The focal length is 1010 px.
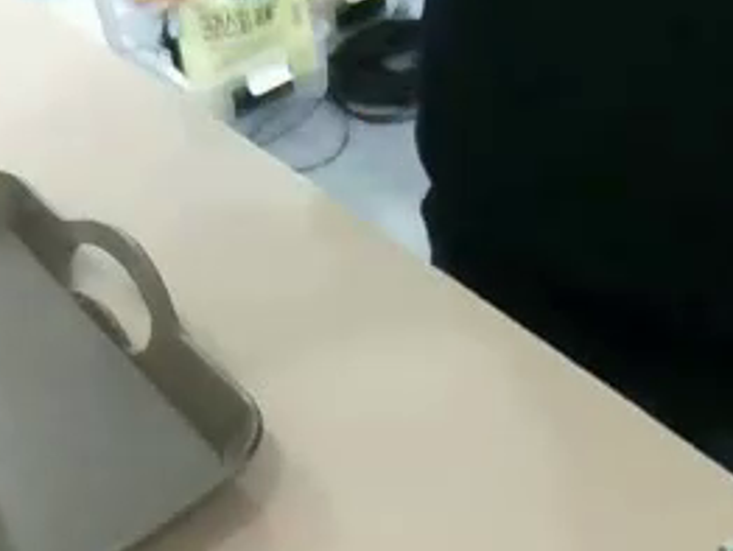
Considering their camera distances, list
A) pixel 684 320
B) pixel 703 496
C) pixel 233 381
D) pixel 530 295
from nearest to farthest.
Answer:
pixel 703 496 → pixel 233 381 → pixel 684 320 → pixel 530 295

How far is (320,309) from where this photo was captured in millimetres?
469

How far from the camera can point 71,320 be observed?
478mm

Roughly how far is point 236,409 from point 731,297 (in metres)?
0.218

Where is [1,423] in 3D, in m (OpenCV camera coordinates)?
(-0.165, 0.065, 0.434)

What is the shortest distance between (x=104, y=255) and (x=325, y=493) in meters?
0.173

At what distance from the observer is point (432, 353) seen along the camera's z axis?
44.0 centimetres

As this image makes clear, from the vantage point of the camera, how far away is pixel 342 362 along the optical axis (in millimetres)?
442

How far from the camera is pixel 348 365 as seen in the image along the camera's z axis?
44.0cm

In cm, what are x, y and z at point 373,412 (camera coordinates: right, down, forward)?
(0.3, 5.7, 41.8)

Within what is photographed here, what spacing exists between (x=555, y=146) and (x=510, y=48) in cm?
4.8

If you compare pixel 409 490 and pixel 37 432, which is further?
pixel 37 432

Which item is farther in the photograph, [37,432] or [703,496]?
[37,432]

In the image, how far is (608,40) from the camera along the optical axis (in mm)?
399

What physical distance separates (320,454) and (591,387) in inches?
4.56

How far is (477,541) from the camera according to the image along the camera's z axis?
365 millimetres

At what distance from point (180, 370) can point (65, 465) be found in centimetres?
6.4

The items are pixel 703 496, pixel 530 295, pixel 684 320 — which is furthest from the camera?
pixel 530 295

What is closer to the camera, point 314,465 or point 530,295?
point 314,465

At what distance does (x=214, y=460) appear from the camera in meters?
0.405

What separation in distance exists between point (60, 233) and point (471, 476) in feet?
0.790

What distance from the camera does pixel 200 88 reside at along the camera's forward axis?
6.732 ft

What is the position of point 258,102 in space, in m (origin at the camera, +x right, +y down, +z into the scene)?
(-0.234, -0.377, 2.169)
